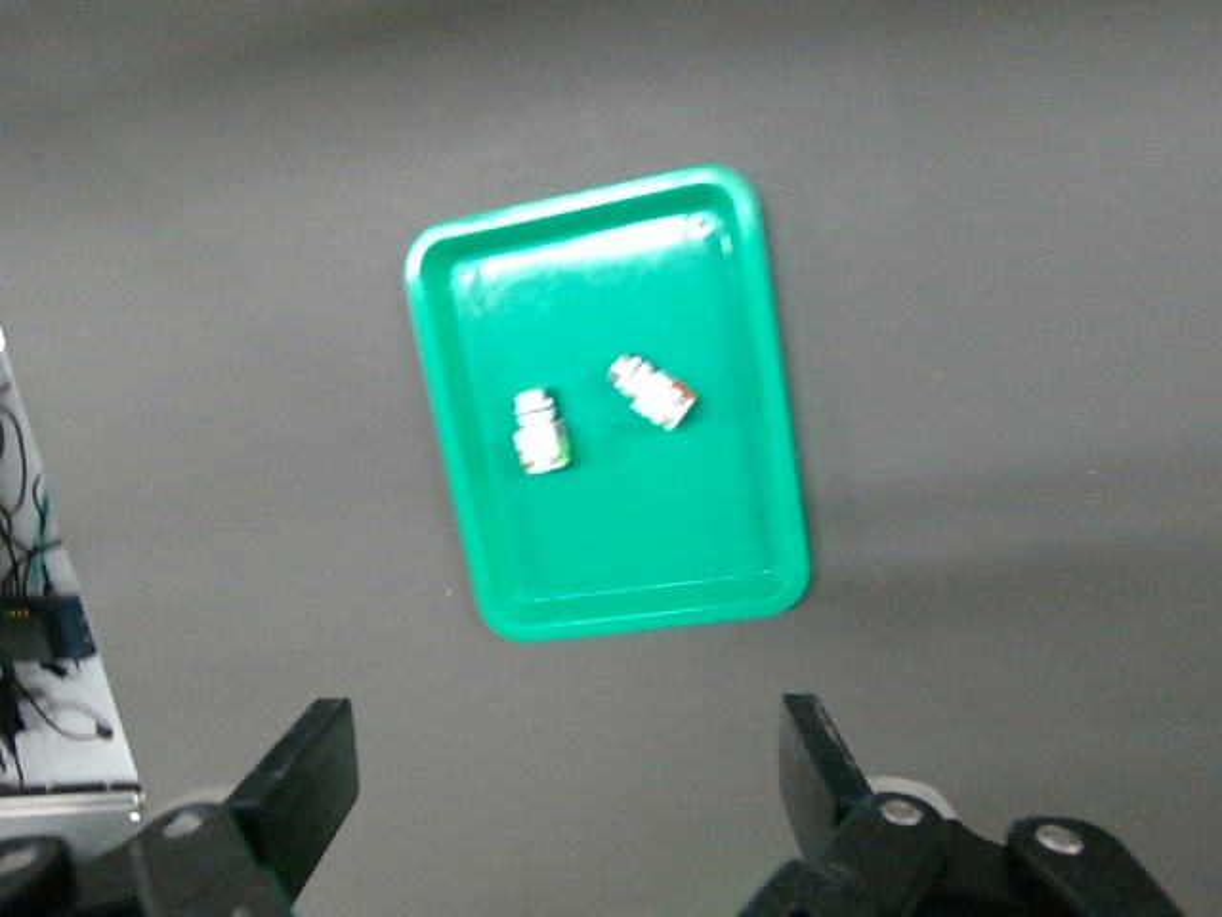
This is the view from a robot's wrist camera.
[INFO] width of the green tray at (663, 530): 265 mm.
